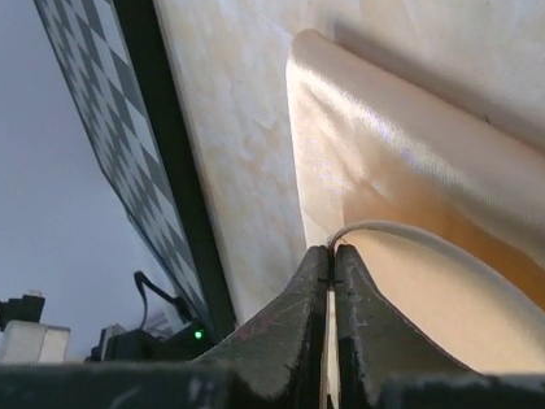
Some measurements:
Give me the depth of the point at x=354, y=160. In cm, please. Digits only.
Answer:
16.3
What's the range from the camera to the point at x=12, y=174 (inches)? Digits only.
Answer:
29.1
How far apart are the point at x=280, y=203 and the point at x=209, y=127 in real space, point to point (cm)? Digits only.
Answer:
7.4
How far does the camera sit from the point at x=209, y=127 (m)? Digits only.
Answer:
0.315
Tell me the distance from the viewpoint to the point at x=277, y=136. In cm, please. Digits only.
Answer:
23.6
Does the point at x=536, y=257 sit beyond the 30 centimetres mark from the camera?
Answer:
no
